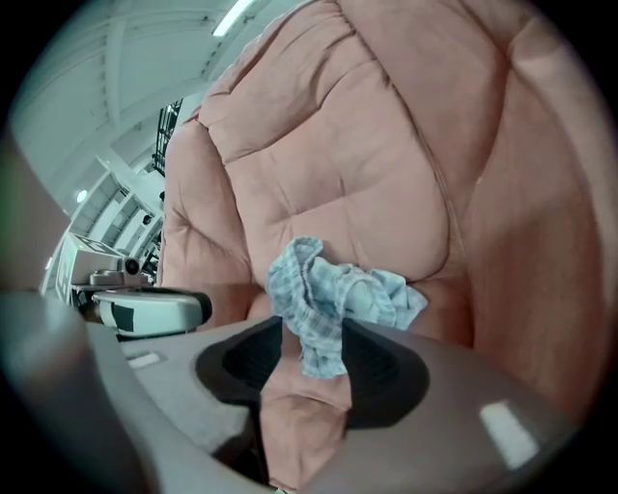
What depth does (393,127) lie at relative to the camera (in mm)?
124

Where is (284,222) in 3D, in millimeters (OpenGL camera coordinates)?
(-49, 46, -271)

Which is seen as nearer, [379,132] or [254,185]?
[379,132]

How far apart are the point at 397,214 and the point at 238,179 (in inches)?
11.89

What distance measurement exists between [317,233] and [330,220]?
3.2cm

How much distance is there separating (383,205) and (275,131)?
0.22 m

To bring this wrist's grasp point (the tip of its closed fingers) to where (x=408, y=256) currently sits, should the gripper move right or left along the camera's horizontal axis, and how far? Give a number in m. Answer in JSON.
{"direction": "right", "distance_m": 0.126}

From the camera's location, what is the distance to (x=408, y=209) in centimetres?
14.5

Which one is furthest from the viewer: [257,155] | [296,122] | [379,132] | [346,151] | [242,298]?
[242,298]

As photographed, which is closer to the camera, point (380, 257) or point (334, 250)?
point (380, 257)

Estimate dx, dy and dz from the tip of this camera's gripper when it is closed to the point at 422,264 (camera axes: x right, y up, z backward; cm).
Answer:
(14.3, 3.1, -4.5)

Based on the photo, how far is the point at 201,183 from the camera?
260 millimetres

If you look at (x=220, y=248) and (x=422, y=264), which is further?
(x=220, y=248)

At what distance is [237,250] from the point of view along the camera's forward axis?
30.7 cm

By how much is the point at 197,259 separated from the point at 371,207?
0.33 metres

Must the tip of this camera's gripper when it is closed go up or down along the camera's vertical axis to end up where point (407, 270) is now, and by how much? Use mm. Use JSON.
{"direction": "up", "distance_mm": 22}

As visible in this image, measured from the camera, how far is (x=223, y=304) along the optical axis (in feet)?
0.83

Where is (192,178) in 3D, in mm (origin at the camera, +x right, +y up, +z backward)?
(-259, 151, -252)

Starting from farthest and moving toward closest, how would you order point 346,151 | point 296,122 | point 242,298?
point 242,298
point 296,122
point 346,151

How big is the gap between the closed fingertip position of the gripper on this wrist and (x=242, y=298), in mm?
237

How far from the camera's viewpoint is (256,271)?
0.31 meters

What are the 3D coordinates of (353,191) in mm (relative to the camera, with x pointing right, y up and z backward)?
(59, 75, -187)

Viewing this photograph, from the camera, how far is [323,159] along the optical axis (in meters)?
0.19

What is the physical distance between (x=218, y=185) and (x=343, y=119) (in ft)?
0.91

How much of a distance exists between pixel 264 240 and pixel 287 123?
221 millimetres

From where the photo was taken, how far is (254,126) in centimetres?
21.1

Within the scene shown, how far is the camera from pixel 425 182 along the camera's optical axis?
128 millimetres
